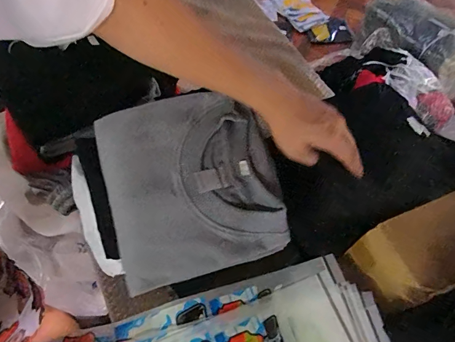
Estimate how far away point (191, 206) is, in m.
0.395
